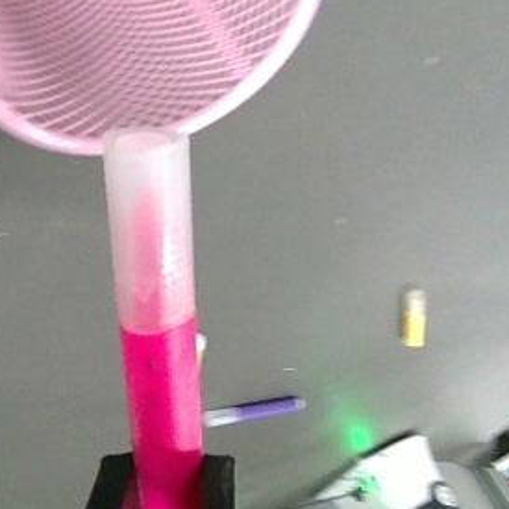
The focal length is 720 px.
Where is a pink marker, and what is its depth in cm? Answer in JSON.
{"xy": [148, 198], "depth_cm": 11.8}
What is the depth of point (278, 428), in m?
0.809
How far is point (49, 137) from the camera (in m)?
0.171
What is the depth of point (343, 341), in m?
0.666
